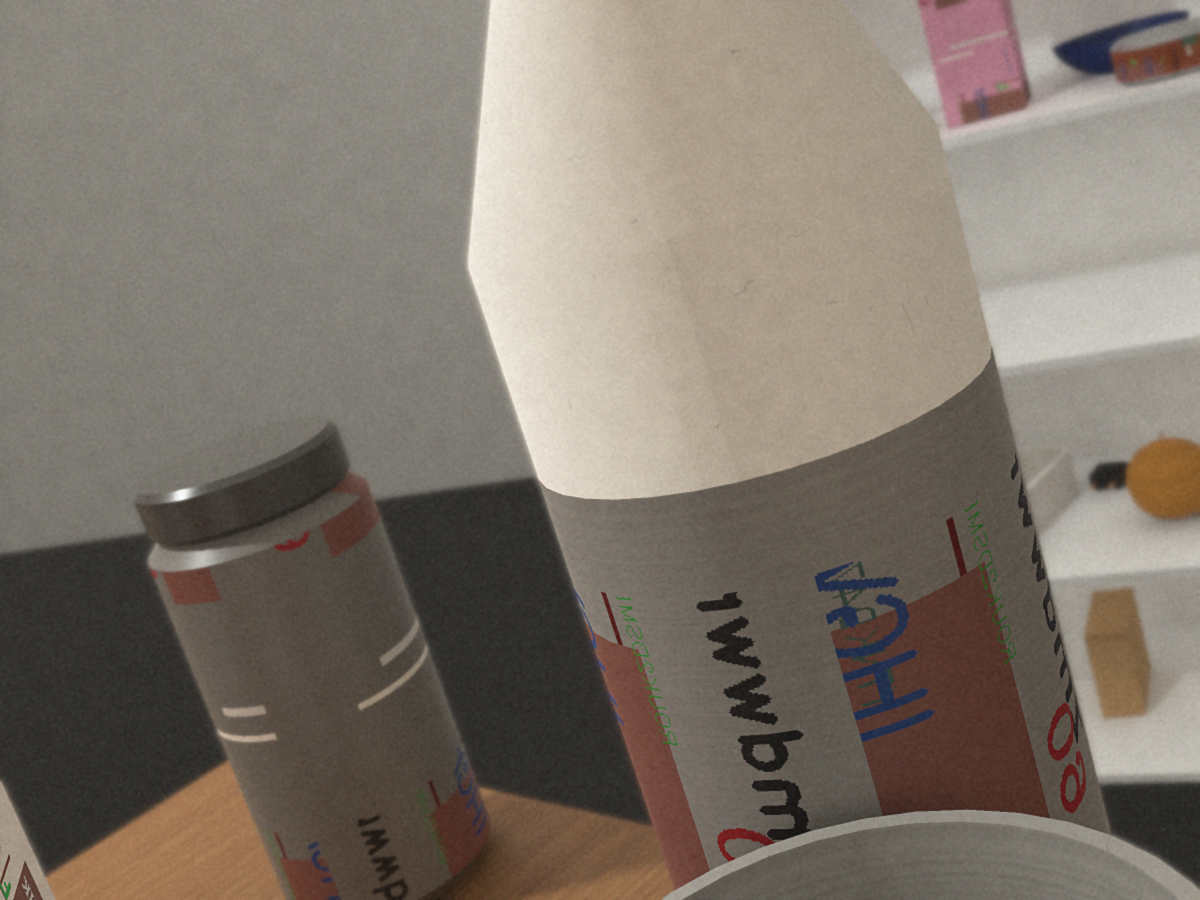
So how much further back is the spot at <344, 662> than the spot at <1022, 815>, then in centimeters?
~19.6 cm
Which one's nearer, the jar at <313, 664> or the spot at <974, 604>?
the spot at <974, 604>
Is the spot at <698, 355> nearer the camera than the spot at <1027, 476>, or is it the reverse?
the spot at <698, 355>
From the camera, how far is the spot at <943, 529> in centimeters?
~23.0 cm
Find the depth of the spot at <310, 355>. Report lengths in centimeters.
~321.6 cm
